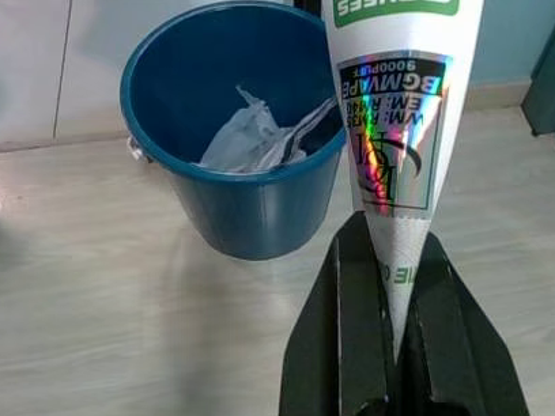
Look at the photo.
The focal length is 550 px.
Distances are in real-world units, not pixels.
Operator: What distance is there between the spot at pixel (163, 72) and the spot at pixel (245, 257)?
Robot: About 29.9 centimetres.
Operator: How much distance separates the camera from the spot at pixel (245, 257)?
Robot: About 86.0 centimetres.
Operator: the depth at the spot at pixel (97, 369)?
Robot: About 81.6 centimetres.
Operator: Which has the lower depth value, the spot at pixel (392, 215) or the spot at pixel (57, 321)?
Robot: The spot at pixel (392, 215).
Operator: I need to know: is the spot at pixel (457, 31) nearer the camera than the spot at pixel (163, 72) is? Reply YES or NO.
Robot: YES.
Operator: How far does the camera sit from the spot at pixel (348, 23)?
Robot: About 7.1 centimetres.
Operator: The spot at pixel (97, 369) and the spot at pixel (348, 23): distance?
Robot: About 82.5 centimetres.
